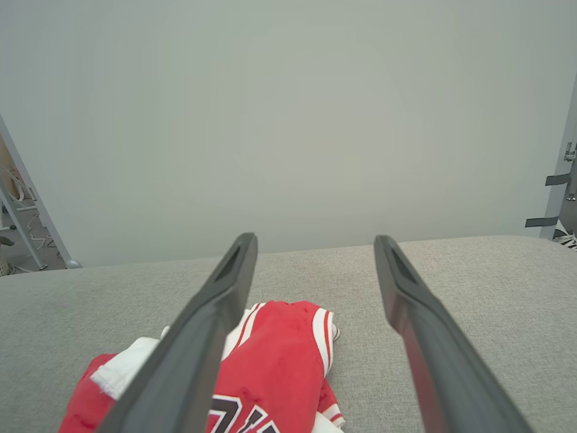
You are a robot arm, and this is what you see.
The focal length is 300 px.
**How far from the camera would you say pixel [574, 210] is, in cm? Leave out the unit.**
127.3

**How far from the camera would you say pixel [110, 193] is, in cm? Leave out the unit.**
71.8

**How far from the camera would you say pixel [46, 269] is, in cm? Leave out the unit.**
138.5

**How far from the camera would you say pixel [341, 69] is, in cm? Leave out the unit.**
52.4

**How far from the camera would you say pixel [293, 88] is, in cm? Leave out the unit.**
55.1

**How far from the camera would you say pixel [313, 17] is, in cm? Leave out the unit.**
49.8

